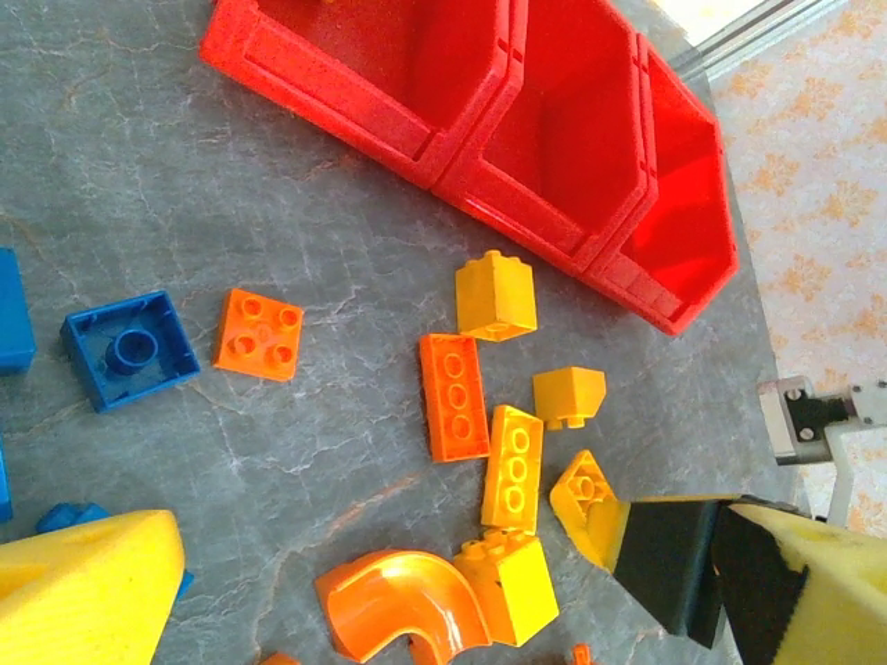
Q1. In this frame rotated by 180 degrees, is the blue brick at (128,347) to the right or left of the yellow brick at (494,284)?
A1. right

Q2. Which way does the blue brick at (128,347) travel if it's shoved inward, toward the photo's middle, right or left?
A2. right

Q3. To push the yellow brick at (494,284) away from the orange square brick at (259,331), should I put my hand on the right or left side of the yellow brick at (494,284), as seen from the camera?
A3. left

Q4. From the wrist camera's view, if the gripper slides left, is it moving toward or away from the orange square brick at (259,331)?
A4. toward

